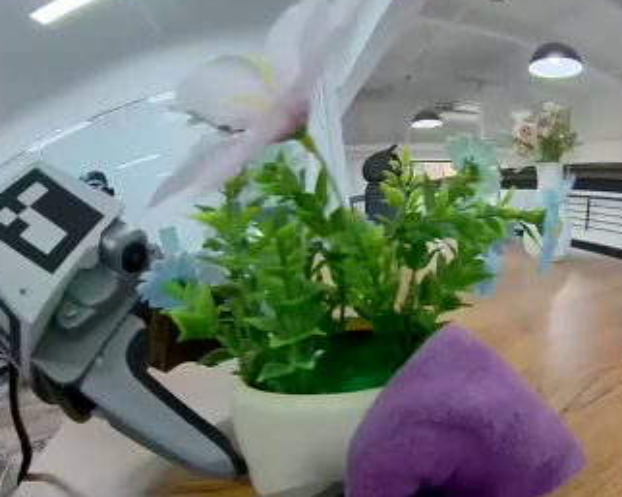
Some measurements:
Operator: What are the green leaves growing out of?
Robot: A cream-coloured pot
Operator: How far do you reckon the purple cloth at (431, 430) is from point (385, 130)? Give it in m.
Robot: About 5.97 meters.
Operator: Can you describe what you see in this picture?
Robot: A potted plant with green leaves and pink and blue flowers sits on a wooden table beside a purple cloth and a grey gripper with a black-and-white marker, in a bright room with hanging lamps.
Operator: Point (331, 151) — depth? Give it in m.
Robot: Its depth is about 3.32 meters.
Operator: Work out how far the purple cloth at (431, 430) is from the camera's viewpoint. Give it in m.
Robot: It's about 0.08 meters away.
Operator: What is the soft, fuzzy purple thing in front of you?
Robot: It looks like a folded or bunched-up cloth.
